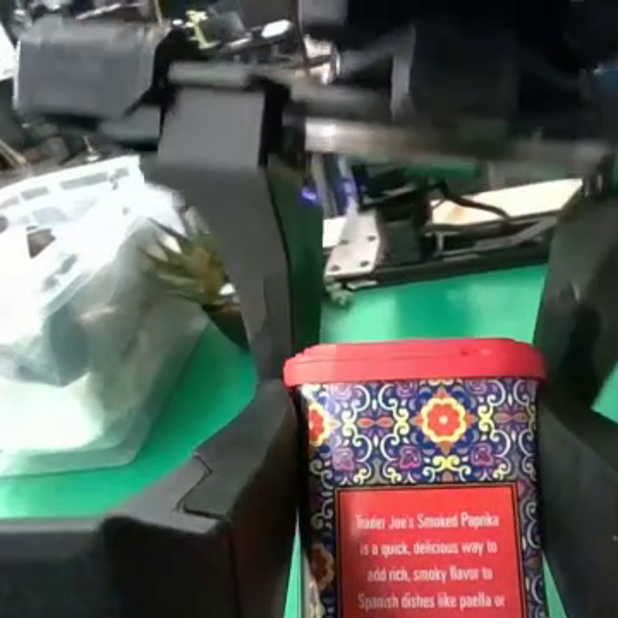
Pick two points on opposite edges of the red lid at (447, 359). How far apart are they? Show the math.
Real span ~ 4.4 cm
Opposite edges: (285, 364), (539, 357)
Span in pixels = sqrt((539 - 285)**2 + (364 - 357)**2) = 254 px
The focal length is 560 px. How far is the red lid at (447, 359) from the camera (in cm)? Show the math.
Distance = focal length * real span / span in pixels = 560 * 4.4 / 254 = 9.7 cm
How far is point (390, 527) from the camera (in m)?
0.091
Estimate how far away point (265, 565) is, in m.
0.071
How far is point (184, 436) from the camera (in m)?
0.434
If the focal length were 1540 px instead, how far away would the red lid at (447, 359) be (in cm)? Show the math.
Distance = focal length * real span / span in pixels = 1540 * 4.4 / 254 = 26.7 cm
